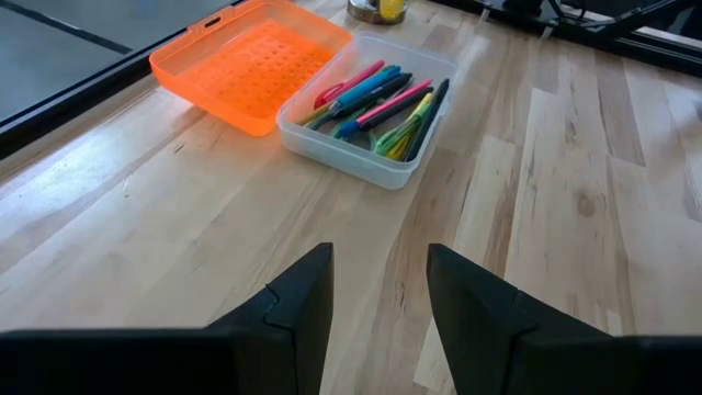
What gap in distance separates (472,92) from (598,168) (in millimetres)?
168

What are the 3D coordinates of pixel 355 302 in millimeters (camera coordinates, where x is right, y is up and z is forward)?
(2, -70, 246)

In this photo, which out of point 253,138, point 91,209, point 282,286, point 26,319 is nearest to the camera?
point 282,286

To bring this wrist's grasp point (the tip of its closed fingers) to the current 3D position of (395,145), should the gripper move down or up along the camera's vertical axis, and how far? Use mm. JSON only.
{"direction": "up", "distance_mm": 71}

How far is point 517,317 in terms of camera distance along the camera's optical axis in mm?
63

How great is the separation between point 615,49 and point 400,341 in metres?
0.64

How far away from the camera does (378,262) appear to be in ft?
0.88

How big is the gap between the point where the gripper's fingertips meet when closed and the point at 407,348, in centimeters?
14.4

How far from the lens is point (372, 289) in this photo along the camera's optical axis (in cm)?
25.4

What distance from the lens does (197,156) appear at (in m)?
0.32

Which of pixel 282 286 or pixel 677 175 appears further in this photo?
pixel 677 175

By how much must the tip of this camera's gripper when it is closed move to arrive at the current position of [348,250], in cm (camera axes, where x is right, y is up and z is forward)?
(-1.4, -1.9, 16.3)

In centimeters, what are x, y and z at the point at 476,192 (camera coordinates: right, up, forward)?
(11.5, 0.7, 33.2)

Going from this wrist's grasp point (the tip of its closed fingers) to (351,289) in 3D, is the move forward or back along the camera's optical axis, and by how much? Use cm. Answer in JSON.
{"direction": "forward", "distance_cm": 14.2}

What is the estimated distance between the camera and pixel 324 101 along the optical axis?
1.227ft

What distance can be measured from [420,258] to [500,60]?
38.8 cm

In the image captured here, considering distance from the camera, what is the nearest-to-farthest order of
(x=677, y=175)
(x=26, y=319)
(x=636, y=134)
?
(x=26, y=319) < (x=677, y=175) < (x=636, y=134)

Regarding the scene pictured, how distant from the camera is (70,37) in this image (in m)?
1.92

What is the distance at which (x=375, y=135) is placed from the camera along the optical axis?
0.35 meters

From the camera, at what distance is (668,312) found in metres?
0.27

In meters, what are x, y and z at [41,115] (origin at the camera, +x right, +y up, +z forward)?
(-0.276, 0.075, 0.311)

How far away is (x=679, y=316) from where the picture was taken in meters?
0.27

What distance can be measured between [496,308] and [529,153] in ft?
1.19

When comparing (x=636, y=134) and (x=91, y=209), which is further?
(x=636, y=134)

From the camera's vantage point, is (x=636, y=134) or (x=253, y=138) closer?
(x=253, y=138)

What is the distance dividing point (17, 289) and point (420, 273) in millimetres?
268

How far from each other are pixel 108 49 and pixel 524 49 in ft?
6.99
